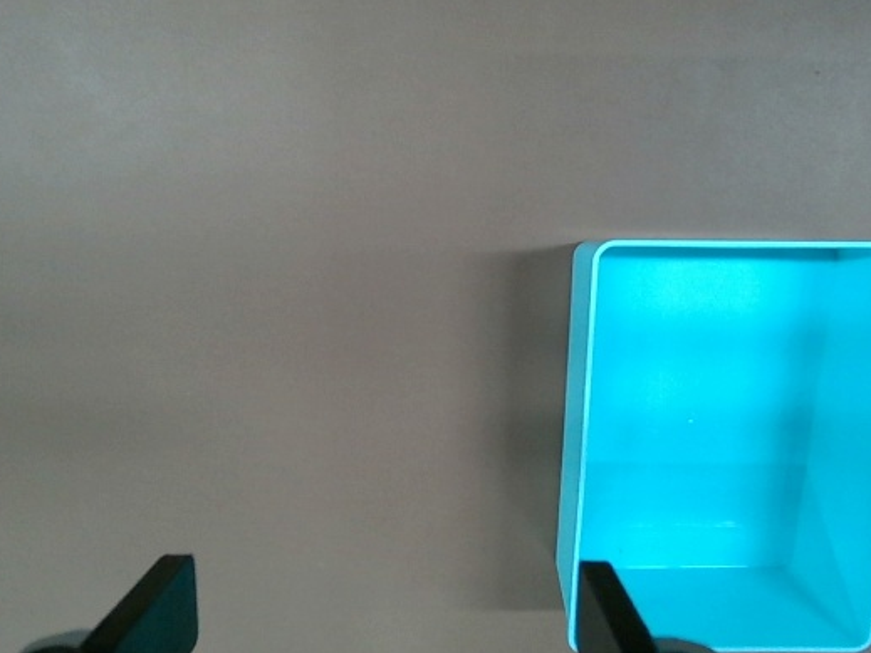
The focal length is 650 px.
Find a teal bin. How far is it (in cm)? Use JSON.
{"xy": [745, 375], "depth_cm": 55.9}
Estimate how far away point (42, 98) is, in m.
0.496
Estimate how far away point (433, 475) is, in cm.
57.3
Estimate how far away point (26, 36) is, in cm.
48.5
